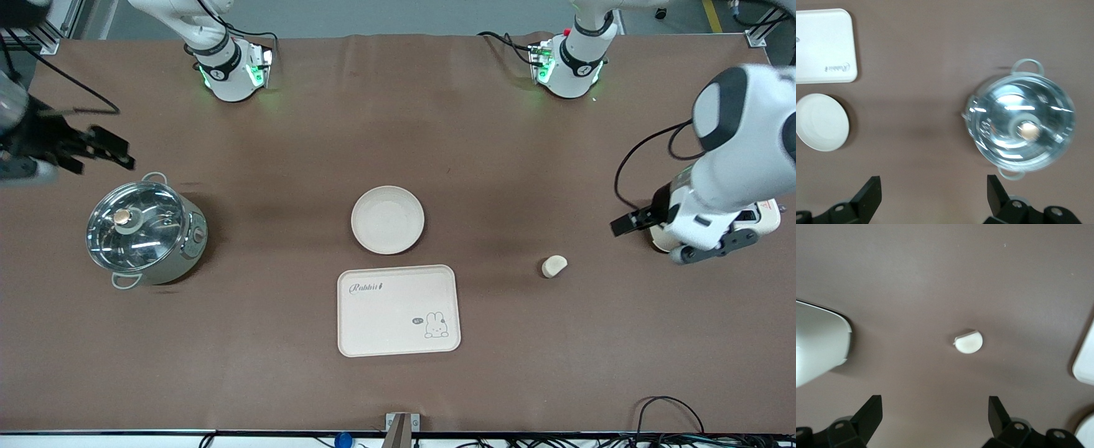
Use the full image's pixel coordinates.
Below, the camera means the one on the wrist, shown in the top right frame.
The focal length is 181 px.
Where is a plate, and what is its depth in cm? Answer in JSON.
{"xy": [821, 122], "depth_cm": 62.3}
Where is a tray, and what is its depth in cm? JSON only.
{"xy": [823, 47], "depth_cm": 57.5}
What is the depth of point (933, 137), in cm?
59.8
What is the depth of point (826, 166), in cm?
65.7
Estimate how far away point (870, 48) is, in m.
0.564
